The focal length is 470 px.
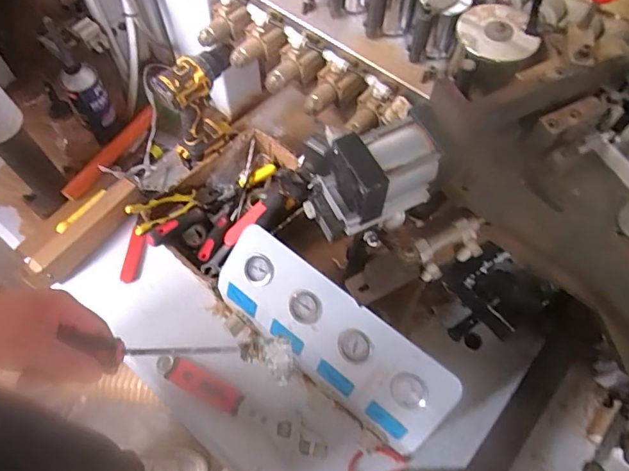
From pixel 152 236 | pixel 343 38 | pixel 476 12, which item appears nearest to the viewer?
pixel 476 12

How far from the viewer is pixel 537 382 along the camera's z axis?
2.271ft

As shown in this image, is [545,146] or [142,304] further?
[142,304]

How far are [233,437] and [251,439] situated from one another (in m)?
0.027

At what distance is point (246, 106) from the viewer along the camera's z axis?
1.016 meters

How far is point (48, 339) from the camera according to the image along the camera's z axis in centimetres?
41.1

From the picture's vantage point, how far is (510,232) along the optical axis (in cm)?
53.7

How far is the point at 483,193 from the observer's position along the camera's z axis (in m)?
0.532

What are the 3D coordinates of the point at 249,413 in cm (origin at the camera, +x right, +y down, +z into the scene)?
(-10.1, 27.4, 71.4)

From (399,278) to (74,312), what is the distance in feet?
1.124

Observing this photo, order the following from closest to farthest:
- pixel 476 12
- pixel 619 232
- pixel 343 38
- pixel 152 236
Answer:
pixel 619 232, pixel 476 12, pixel 343 38, pixel 152 236

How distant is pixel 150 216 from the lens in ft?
2.676

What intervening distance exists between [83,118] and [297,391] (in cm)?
64.4

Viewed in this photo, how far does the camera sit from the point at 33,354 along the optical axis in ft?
1.316

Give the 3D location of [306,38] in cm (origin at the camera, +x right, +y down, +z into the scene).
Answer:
(-1.1, -27.7, 66.4)

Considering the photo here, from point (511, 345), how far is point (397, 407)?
0.874ft

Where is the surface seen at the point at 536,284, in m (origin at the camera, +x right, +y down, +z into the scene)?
(0.379, 0.085, 0.811)

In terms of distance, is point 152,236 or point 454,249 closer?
point 454,249

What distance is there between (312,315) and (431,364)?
0.170m

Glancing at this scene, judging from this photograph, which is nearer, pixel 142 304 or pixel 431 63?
pixel 431 63

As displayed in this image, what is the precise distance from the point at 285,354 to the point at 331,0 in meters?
0.513

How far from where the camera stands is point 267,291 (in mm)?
679

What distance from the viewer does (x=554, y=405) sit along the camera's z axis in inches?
28.73
